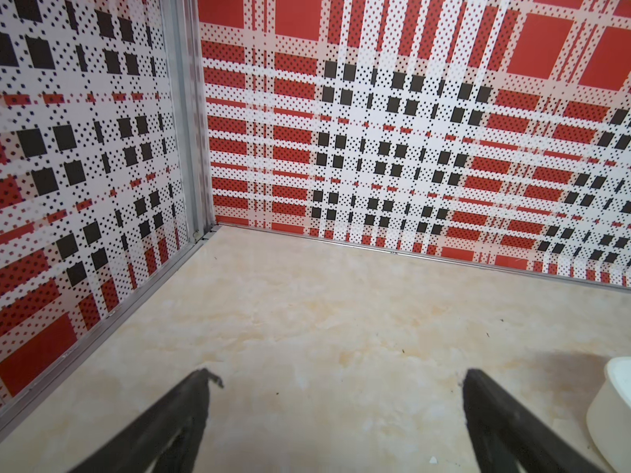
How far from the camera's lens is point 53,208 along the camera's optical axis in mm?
295

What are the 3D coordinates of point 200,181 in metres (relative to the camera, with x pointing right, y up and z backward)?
(-0.214, 0.097, -0.516)

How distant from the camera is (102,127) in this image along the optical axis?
0.330 m

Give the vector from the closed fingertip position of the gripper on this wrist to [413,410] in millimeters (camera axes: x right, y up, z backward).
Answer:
(90, -108, -158)

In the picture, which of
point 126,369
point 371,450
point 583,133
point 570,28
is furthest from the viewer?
point 583,133

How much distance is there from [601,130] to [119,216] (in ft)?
2.487

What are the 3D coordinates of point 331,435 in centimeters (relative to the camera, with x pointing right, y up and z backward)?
(1.5, -16.1, -23.1)

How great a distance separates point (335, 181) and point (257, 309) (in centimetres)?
27.0

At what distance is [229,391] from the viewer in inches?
10.25

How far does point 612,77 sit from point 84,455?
2.497ft

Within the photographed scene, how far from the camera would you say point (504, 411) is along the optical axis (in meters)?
0.069

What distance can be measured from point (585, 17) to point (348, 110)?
0.360 metres

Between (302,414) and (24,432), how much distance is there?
0.216 metres

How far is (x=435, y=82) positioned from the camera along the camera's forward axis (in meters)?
0.417

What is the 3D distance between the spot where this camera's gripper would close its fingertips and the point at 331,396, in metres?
0.192

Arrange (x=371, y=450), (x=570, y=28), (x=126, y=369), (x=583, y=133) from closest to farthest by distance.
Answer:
(x=371, y=450)
(x=126, y=369)
(x=570, y=28)
(x=583, y=133)

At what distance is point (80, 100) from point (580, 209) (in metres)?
0.780

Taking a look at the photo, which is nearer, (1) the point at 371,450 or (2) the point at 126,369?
(1) the point at 371,450

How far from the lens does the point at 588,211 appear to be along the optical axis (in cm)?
46.6

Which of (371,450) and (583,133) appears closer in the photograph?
(371,450)

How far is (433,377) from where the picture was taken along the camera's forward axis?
0.930 feet

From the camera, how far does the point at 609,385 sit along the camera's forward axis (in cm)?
21.5

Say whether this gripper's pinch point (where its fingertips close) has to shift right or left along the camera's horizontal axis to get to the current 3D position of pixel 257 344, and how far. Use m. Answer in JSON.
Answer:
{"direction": "left", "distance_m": 0.071}

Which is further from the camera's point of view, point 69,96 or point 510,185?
point 510,185

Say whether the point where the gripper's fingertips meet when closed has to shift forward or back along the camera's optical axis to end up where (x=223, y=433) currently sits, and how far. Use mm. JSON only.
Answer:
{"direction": "forward", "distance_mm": 135}

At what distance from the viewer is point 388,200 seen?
513 mm

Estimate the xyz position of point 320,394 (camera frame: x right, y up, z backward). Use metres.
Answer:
(0.006, -0.145, -0.261)
